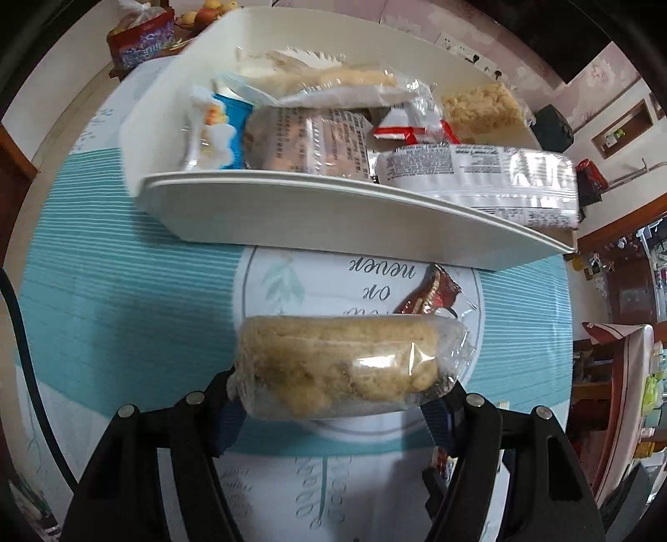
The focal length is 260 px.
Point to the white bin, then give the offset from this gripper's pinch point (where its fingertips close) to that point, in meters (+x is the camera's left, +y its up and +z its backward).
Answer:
(334, 217), offset (-0.001, 0.066, 0.012)

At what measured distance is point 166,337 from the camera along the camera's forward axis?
13.8 cm

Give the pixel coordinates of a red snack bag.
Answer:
(142, 42)

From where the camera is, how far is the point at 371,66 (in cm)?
15.7

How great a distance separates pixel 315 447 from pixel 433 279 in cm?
14.4

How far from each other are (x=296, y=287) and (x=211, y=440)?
0.113 metres

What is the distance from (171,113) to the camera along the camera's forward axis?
0.373ft

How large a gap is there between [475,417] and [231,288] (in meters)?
0.149

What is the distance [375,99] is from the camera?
0.175 m

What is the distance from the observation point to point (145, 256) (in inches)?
5.73

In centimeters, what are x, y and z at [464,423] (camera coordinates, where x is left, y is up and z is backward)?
(-4.4, -4.7, -6.9)

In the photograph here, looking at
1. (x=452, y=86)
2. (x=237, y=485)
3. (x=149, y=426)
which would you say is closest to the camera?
(x=149, y=426)

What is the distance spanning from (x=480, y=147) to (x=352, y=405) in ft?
0.556

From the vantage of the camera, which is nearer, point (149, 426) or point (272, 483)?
point (149, 426)

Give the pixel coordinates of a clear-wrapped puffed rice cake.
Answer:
[338,363]

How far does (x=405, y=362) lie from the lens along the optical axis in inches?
2.96

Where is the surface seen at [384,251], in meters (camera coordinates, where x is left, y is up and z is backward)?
(-0.034, 0.021, -0.166)

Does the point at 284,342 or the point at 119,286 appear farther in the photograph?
the point at 119,286

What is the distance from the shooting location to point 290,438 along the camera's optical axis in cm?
14.1

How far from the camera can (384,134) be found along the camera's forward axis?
18.1cm
